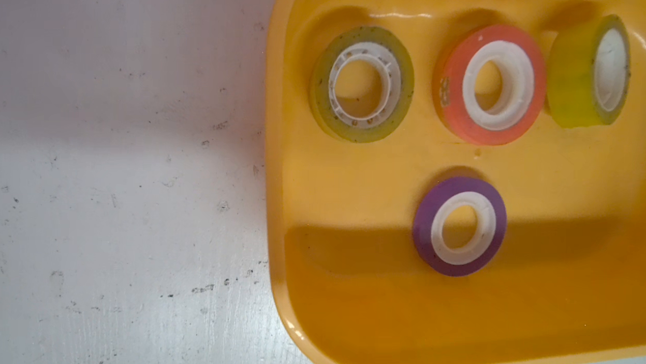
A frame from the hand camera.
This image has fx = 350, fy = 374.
Does the yellow-green roll seen at [585, 71] fit in 3 cm of space side to side?
A) No B) Yes
A)
How far do you reckon the yellow-green roll seen at [585, 71] is from the purple roll seen at [459, 227]?
A) 2.3 cm B) 4.7 cm C) 9.3 cm
C)
Looking at this photo, what's the depth of the salmon roll seen at [492, 85]?
A) 4.0 cm B) 18.5 cm C) 8.6 cm
B)
